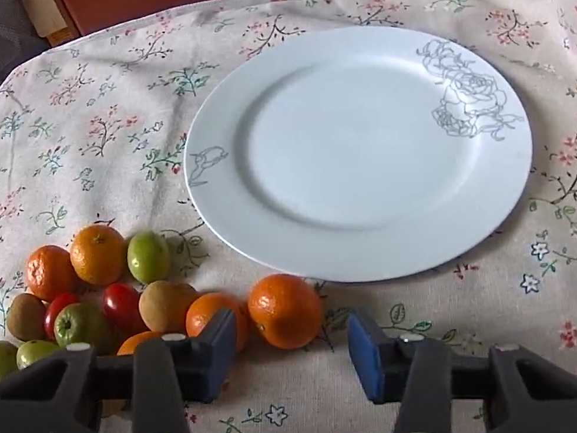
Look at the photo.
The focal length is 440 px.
Is the statement that the white plate near x=350, y=153 outsizes the small orange near x=285, y=309 in real life untrue? no
If the small orange near x=285, y=309 slides left in the image, does the sideways gap between it and the green fruit near x=148, y=251 get smaller? yes
Quick one: tapping the green fruit near x=148, y=251 to move it farther from the small orange near x=285, y=309. right or left side, as seen in the image? right
Suppose the white plate near x=350, y=153 exactly fills one box and the small orange near x=285, y=309 exactly fills another. Which box holds the small orange near x=285, y=309, the bigger box or the smaller box? the smaller box
